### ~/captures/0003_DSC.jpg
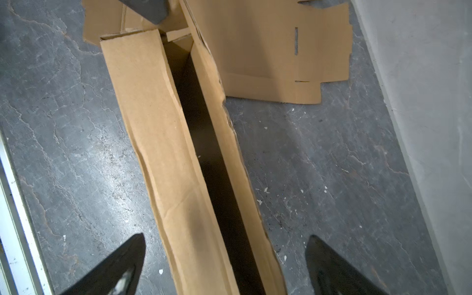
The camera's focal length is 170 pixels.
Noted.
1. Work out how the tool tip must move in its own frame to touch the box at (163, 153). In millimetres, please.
Left by 49 mm; up by 23 mm; forward by 59 mm.
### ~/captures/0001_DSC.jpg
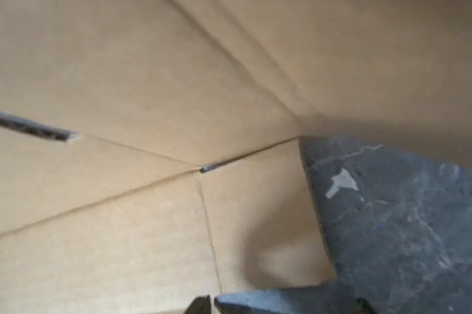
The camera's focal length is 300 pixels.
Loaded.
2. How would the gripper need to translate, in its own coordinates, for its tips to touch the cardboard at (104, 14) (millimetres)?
Left by 24 mm; up by 84 mm; back by 16 mm.
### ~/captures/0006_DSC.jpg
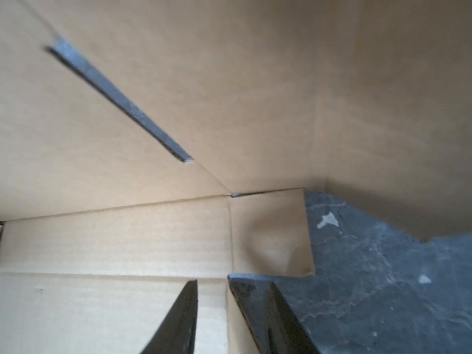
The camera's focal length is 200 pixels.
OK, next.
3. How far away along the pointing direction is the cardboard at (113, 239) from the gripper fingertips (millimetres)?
54 mm.
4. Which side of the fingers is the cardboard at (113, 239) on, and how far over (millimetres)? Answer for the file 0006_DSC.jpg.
Left by 86 mm.
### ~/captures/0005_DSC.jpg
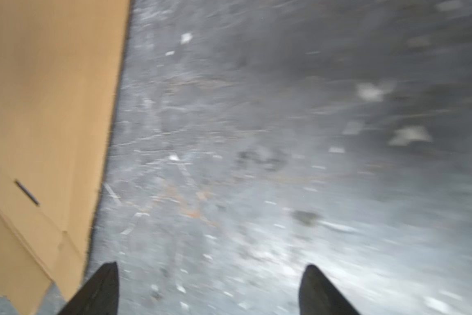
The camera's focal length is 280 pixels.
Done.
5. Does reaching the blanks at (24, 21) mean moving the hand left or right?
Left.
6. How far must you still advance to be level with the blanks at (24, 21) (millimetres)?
240 mm.
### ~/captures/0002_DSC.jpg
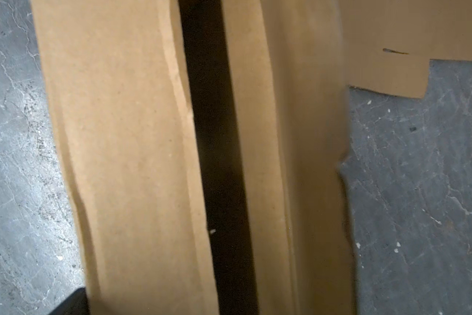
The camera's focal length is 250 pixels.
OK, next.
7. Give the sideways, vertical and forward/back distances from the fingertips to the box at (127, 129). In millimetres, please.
Left by 25 mm; up by 58 mm; forward by 17 mm.
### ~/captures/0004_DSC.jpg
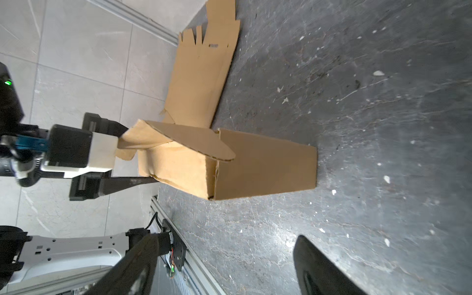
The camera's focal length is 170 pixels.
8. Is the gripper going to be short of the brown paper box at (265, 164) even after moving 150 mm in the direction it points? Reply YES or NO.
NO.
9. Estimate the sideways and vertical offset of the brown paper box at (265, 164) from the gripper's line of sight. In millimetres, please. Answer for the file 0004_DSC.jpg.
Right by 38 mm; up by 8 mm.
